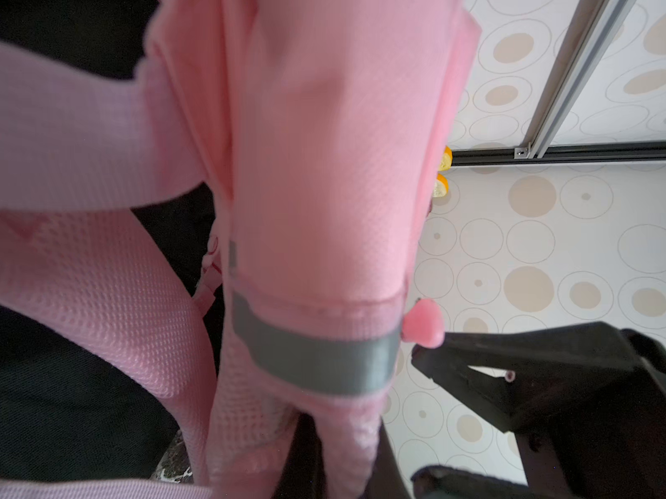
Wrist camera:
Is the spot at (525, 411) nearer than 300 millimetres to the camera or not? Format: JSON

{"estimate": true}

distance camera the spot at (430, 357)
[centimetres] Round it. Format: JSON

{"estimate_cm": 11}

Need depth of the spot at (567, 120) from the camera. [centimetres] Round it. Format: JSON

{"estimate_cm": 60}

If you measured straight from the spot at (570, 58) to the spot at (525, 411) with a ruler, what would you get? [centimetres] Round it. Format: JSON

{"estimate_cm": 59}

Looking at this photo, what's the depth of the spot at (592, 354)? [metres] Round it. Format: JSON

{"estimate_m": 0.10}

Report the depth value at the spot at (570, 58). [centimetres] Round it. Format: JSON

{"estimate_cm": 46}

